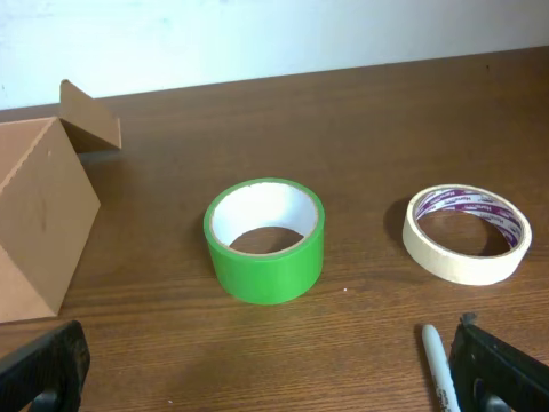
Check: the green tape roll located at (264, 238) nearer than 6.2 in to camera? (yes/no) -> no
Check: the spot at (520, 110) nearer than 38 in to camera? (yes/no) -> yes
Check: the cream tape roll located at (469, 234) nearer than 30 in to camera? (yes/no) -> yes
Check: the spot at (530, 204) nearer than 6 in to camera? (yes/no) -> no
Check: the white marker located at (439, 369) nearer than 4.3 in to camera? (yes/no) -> no
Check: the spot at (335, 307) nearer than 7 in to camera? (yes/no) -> no
